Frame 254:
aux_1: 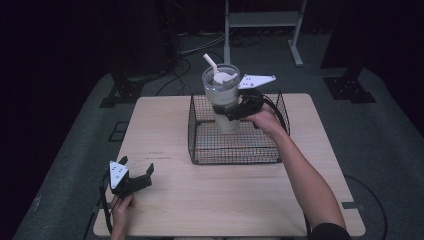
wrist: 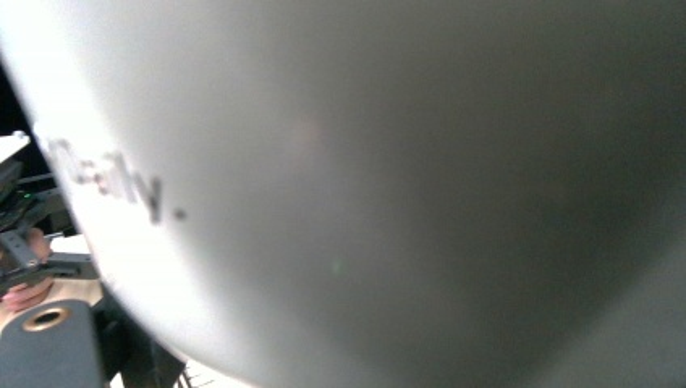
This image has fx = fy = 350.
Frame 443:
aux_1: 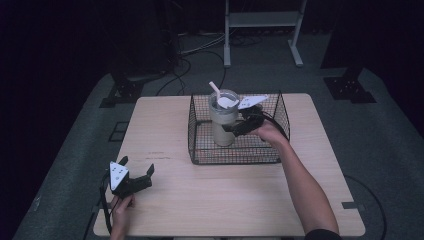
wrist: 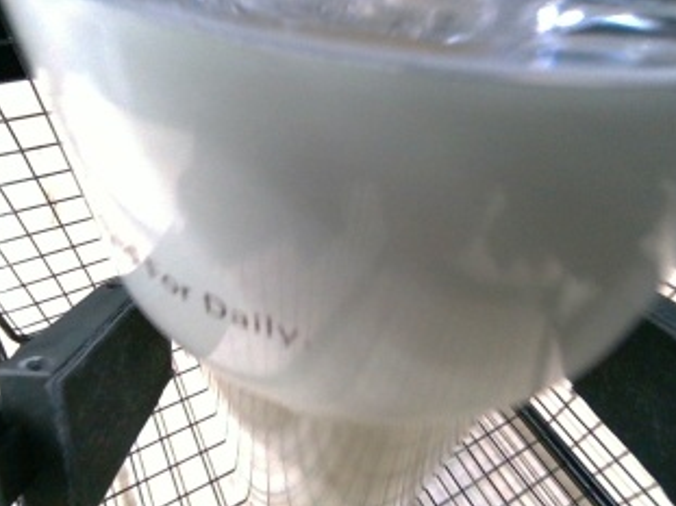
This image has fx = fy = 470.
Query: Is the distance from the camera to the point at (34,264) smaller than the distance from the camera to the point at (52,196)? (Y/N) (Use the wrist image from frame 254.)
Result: Y.
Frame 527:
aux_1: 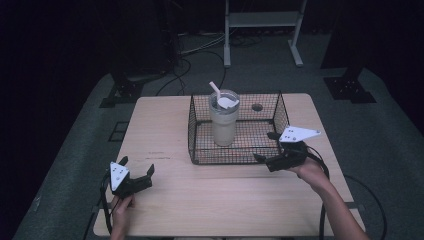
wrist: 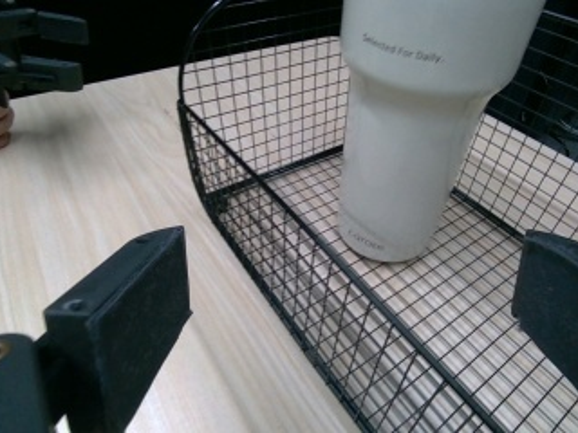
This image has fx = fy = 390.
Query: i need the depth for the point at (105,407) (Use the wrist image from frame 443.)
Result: 7.0 cm.
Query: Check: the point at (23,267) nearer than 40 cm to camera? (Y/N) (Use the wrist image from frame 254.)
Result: Y.
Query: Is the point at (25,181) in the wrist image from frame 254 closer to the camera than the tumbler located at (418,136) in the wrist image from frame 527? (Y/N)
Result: N.
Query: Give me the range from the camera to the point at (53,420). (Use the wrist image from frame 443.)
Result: 5.9 cm.
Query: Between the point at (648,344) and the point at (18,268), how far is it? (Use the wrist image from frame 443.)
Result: 30.0 cm.
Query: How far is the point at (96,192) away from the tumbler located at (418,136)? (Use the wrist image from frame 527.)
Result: 28.7 cm.
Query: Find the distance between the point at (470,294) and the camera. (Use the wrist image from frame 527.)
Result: 28.3 cm.
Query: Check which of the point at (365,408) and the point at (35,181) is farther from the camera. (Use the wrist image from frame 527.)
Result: The point at (35,181).
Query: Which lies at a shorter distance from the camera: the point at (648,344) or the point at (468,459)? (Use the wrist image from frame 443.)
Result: The point at (648,344).
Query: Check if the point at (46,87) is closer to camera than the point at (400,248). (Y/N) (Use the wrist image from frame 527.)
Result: N.
